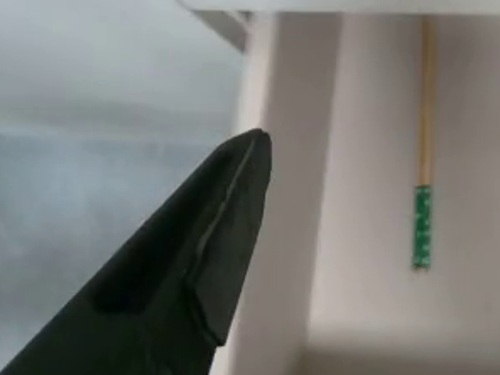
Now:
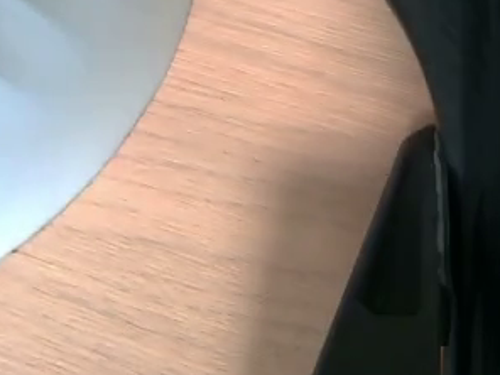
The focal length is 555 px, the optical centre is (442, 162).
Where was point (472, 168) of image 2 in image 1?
moved
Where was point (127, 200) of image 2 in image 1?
out of view
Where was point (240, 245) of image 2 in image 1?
out of view
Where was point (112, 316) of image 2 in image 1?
out of view
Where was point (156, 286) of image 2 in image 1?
out of view
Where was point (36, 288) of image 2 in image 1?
out of view
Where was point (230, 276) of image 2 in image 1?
out of view
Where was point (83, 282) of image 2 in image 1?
out of view
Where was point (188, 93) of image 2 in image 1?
out of view
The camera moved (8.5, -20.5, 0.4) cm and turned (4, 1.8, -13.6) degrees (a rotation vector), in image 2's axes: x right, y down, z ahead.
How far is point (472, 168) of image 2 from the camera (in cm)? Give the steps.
Match in image 1: it moved, so can't triangulate
Depth ~ 10.7 cm
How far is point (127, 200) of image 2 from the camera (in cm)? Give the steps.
Match in image 1: out of view, so can't triangulate
Depth ~ 12.2 cm
